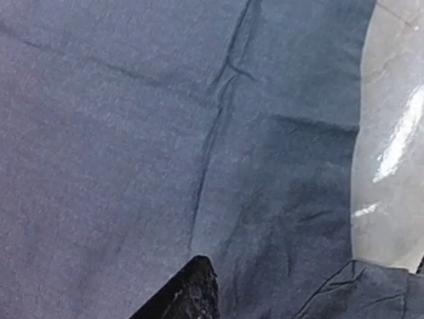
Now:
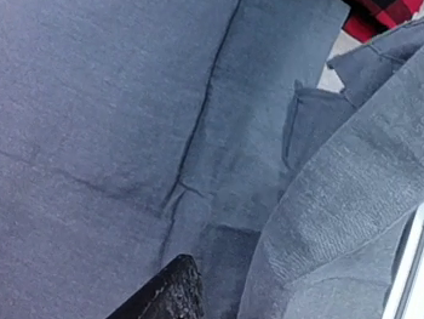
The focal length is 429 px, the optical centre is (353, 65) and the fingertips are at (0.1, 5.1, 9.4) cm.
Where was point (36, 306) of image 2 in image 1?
[67, 212]
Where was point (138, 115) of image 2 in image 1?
out of view
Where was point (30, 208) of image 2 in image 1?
[60, 102]
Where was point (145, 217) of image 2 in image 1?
[189, 106]
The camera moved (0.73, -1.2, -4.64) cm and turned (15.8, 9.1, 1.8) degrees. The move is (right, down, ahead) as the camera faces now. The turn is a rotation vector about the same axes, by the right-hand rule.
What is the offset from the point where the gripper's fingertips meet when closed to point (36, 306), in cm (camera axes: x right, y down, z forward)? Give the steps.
Match in image 1: (67, 212)
Lens distortion: too large to triangulate
Estimated depth ≈ 18.9 cm
Right of the camera ≈ -20.2 cm
Down from the camera ≈ 15.3 cm
Offset = (right, down, depth) - fingertips = (-20.2, 15.3, 18.9) - (0.1, 5.1, 9.4) = (-20.3, 10.2, 9.5) cm
Is that point where the fingertips would close? no
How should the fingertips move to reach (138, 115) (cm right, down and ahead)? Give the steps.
Match in image 1: out of view, so can't triangulate
Estimated depth ≈ 30.0 cm
Right of the camera ≈ -16.5 cm
Down from the camera ≈ 3.9 cm
Offset = (right, down, depth) - fingertips = (-16.5, 3.9, 30.0) - (0.1, 5.1, 9.4) = (-16.6, -1.2, 20.6) cm
Is that point where the fingertips would close? no
